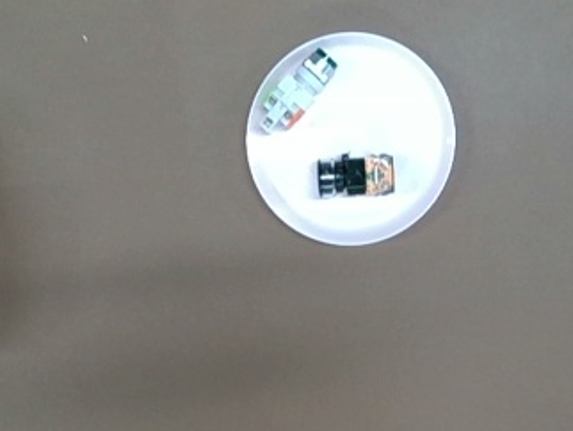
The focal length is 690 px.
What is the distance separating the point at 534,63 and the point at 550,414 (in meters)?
0.326

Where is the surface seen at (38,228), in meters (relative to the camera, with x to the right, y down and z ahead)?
(-0.239, 0.014, 0.671)

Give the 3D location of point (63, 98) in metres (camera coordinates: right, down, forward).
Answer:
(-0.206, -0.106, 0.657)

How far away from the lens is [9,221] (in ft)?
2.210

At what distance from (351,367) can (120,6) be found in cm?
39.5

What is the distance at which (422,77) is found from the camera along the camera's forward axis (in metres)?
0.611

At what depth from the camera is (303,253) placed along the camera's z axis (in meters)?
0.648

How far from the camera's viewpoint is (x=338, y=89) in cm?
62.6

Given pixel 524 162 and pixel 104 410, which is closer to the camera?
pixel 524 162

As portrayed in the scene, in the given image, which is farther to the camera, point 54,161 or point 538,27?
point 54,161

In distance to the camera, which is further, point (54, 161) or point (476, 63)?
point (54, 161)

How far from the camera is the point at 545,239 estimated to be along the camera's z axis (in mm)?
625

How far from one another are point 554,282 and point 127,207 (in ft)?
1.332

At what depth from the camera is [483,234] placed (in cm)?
63.0

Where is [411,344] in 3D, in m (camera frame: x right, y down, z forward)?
(0.120, 0.123, 0.646)

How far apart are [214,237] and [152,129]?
11.5 centimetres

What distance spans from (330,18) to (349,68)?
49 mm

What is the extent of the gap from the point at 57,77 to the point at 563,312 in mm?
517

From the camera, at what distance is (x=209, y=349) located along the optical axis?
0.666 m

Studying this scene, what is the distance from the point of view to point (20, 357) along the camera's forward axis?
68.6 cm

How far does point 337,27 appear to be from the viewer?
0.627 meters
